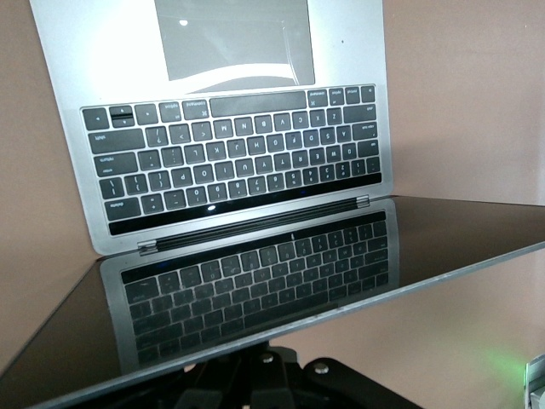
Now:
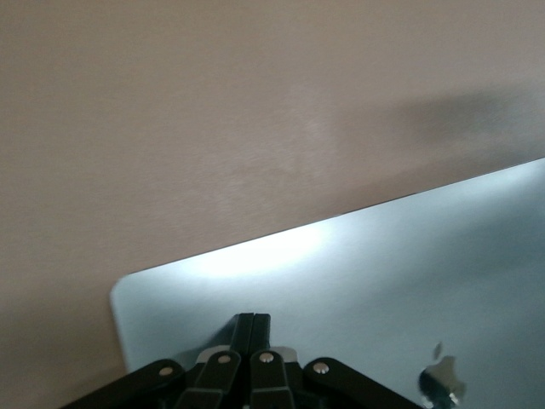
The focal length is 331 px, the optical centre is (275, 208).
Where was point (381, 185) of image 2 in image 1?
out of view
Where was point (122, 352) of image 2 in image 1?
[36, 28]
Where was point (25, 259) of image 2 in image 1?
out of view
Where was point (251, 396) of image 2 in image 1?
on the gripper
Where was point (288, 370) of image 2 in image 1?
on the gripper
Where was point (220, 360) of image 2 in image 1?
on the gripper
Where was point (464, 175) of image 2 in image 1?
out of view
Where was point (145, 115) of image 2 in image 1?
out of view
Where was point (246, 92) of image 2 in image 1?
out of view
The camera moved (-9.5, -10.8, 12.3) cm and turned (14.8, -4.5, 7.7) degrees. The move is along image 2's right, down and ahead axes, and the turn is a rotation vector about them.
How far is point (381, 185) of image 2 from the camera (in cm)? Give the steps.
Match in image 1: out of view, so can't triangulate
Depth by eye ≈ 20.5 cm
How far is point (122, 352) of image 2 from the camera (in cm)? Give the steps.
Match in image 1: (36, 28)
Lens distortion: small
With the camera's turn undone = (36, 28) rotated by (-14.8, 4.5, -7.7) degrees = (77, 159)
Disparity in y = 159 - 352 = -193 px
Pixels from centre = 159 - 208 = -49 px
Depth = (focal length × move down - pixels from centre × move ahead) / disparity = (331 × (-10.8) - (-49) × 12.3) / (-193) = (-3574.8 - (-602.7)) / (-193) = -2972.1 / (-193) = 15.4 cm
